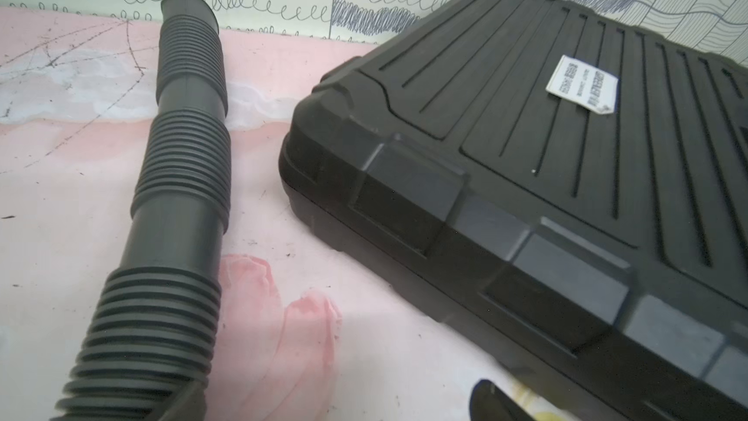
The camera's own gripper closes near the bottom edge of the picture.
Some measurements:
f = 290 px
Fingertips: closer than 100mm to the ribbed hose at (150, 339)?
yes
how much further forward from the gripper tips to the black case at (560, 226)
The black case at (560, 226) is 39mm ahead.
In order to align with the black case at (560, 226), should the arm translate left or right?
Right.
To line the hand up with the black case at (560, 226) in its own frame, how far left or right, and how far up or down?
Go 87mm to the right and 39mm up.
